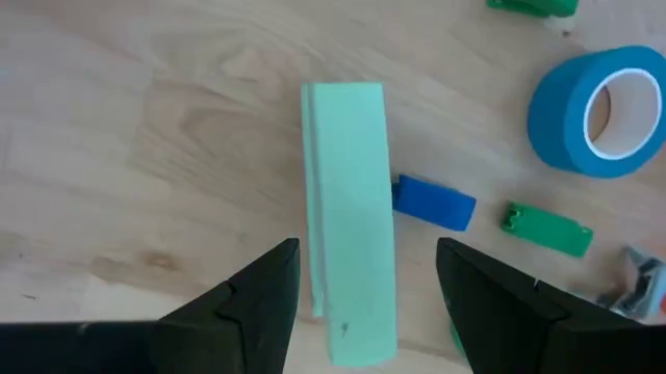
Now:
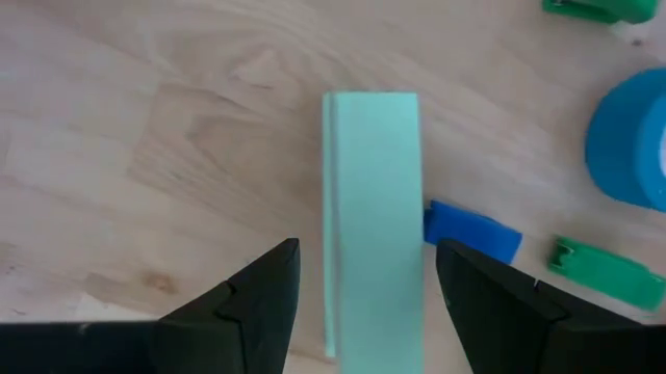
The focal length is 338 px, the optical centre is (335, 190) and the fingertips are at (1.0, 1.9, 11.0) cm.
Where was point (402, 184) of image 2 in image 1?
[373, 167]
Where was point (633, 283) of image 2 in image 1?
[567, 235]
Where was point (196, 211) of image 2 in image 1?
[192, 195]
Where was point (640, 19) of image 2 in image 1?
[566, 14]
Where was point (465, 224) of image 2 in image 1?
[428, 194]
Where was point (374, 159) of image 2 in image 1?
[348, 140]
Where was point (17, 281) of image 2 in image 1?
[26, 267]
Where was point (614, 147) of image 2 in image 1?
[549, 122]
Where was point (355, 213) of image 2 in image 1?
[335, 194]
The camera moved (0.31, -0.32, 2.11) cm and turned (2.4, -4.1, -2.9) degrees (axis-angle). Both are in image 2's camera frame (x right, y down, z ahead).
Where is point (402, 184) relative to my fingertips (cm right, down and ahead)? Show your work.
In image 1: (373, 167)
Lens distortion: small
Without the rotation = (373, 167) rotated by (-2.4, 4.1, 2.9) degrees = (398, 184)
Shift in x = 398 - 402 = -4 px, too small to triangulate
Depth by eye ≈ 11.1 cm
Right of the camera = (x - centre x) * depth / focal length = (402 - 335) * 11.1 / 338 = 2.2 cm
Down from the camera = (y - centre y) * depth / focal length = (184 - 190) * 11.1 / 338 = -0.2 cm
Offset = (right, down, depth) - fingertips = (2.2, -0.2, 11.1) - (1.0, 1.9, 11.0) = (1.2, -2.1, 0.1) cm
Would closing now pinch that exact spot? no
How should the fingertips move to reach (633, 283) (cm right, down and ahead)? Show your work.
In image 1: (567, 235)
Lens distortion: small
Without the rotation = (567, 235) rotated by (-2.4, 4.1, 2.9) degrees = (603, 265)
Shift in x = 603 - 633 = -30 px
Pixels from centre = 603 - 335 = 268 px
Depth = (focal length * move right - pixels from centre * move ahead) / shift = (338 * 0.31 - 268 * 2.11) / (-30) = (104.78 - 565.48) / (-30) = -460.7 / (-30) = 15.4 cm
Right of the camera ≈ 13.8 cm
Down from the camera ≈ 4.3 cm
Offset = (right, down, depth) - fingertips = (13.8, 4.3, 15.4) - (1.0, 1.9, 11.0) = (12.8, 2.4, 4.4) cm
Would closing now pinch that exact spot? no
